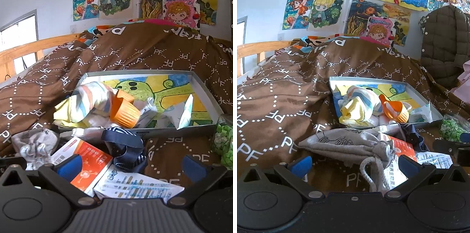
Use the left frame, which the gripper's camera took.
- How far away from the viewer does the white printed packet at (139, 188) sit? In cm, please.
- Roughly 19.0 centimetres.
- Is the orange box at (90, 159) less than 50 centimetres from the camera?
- yes
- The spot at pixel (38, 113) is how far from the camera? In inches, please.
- 13.9 inches or so.
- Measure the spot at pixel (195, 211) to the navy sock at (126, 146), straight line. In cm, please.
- I'd say 18.2 centimetres.
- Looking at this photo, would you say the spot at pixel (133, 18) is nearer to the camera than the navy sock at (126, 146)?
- no
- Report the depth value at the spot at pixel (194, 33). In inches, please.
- Around 22.6 inches.
